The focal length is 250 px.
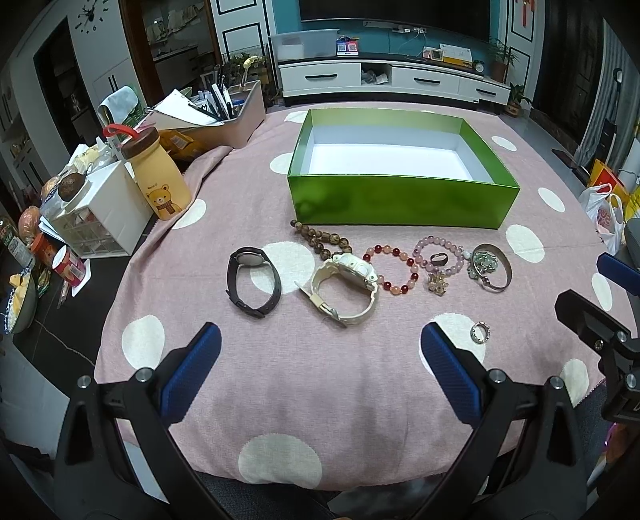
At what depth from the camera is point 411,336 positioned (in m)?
0.206

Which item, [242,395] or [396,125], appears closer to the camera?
[242,395]

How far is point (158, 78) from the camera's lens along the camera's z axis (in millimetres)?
1664

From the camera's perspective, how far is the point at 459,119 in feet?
1.093

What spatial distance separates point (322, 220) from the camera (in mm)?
290

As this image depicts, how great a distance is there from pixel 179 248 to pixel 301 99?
1.813 metres

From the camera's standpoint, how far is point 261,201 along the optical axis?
334mm

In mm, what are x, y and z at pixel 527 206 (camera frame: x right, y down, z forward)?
(345, -78, 294)

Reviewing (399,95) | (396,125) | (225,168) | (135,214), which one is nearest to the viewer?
(135,214)

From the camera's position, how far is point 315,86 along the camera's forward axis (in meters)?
1.538

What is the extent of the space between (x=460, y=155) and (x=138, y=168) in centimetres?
52.3

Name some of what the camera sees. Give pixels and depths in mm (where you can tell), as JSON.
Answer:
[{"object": "pink dotted cloth", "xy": [320, 380], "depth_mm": 190}, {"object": "pen tray", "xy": [224, 124], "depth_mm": 393}, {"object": "yellow bear bottle", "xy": [158, 176], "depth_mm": 283}, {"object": "black watch", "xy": [252, 282], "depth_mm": 256}, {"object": "silver bangle", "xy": [493, 266]}, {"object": "brown bead bracelet", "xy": [320, 240]}]

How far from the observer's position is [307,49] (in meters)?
1.321

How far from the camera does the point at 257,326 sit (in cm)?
22.5

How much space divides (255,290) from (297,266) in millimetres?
52

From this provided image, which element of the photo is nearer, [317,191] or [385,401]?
[385,401]

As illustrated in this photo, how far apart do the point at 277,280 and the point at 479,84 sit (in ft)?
7.621

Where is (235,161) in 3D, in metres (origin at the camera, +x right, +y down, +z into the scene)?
(-0.155, -0.169, 0.411)
